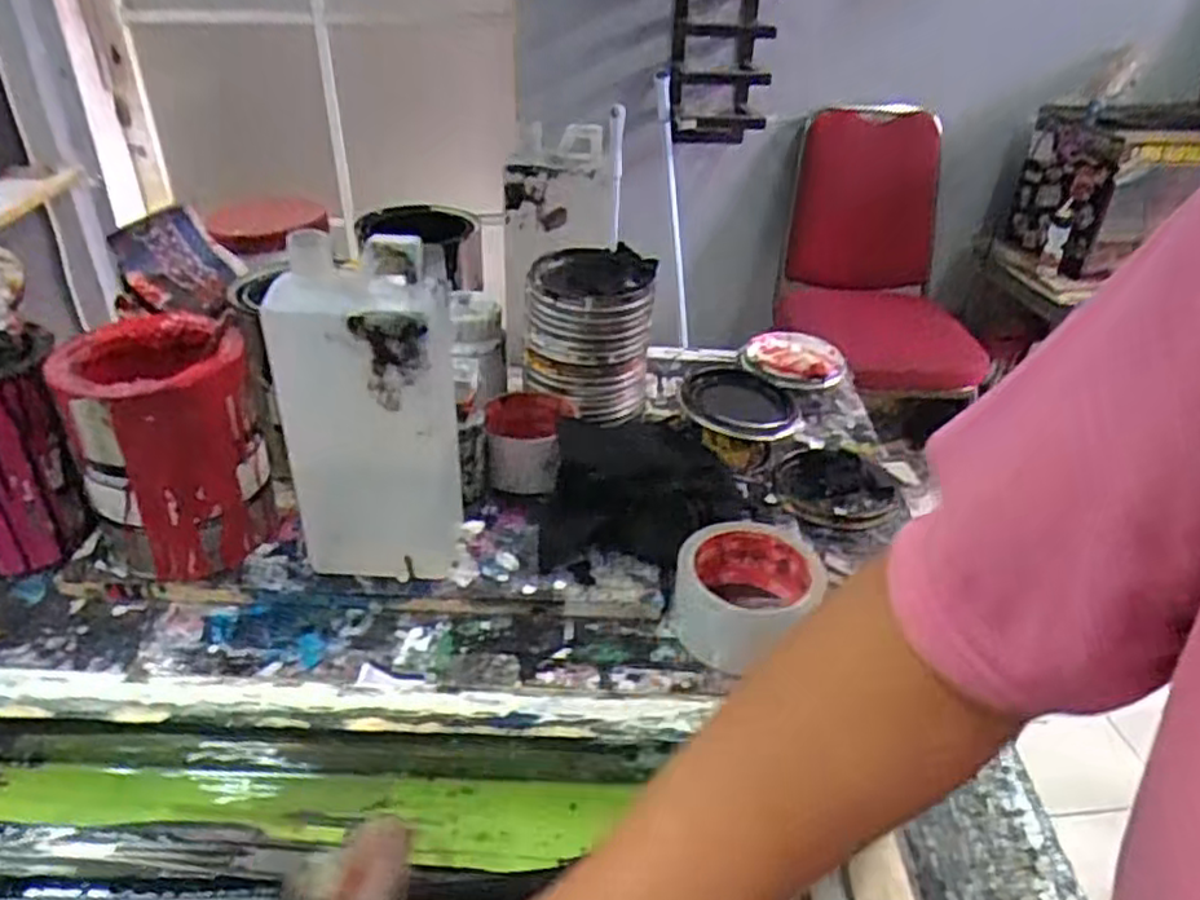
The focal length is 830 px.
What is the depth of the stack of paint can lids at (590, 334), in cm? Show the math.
Endpoints: (590, 247), (590, 422)
Physical size ≈ 14.7 cm
Apparent size = 422 - 247 = 175 px
Depth = focal length · physical size / apparent size = 830 · 14.7 / 175 = 69.7 cm
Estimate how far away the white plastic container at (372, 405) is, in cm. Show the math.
Endpoints: (324, 232), (344, 576)
Physical size ≈ 21.6 cm
Apparent size = √((344 - 324)² + (576 - 232)²) = 345 px
Depth = focal length · physical size / apparent size = 830 · 21.6 / 345 = 52.0 cm
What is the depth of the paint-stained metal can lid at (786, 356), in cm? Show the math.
Endpoints: (746, 343), (844, 375)
Physical size ≈ 10.7 cm
Apparent size = √((844 - 746)² + (375 - 343)²) = 103 px
Depth = focal length · physical size / apparent size = 830 · 10.7 / 103 = 86.2 cm
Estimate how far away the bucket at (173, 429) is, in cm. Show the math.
Endpoints: (129, 315), (221, 572)
Physical size ≈ 18.2 cm
Apparent size = √((221 - 129)² + (572 - 315)²) = 273 px
Depth = focal length · physical size / apparent size = 830 · 18.2 / 273 = 55.3 cm
